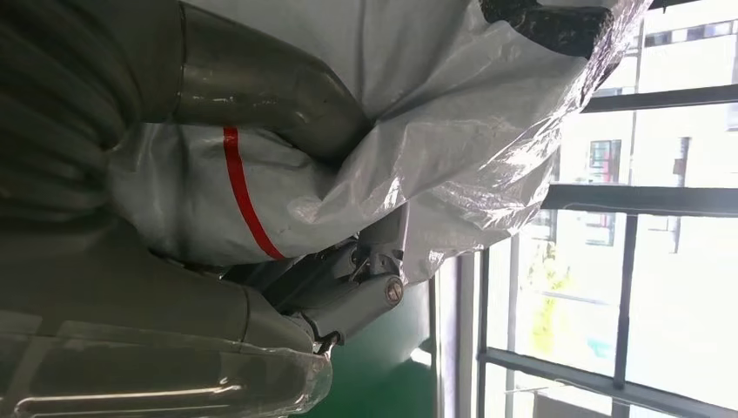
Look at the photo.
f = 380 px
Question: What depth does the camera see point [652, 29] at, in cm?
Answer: Depth: 204.2 cm.

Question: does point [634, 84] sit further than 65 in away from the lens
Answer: yes

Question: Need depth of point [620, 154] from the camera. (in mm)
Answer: The camera is 2200 mm from point [620, 154].

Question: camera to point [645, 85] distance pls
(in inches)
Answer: Point [645, 85] sits about 82.3 in away.

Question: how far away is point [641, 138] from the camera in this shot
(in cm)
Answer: Around 212.6 cm.

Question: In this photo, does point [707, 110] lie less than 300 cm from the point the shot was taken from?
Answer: yes

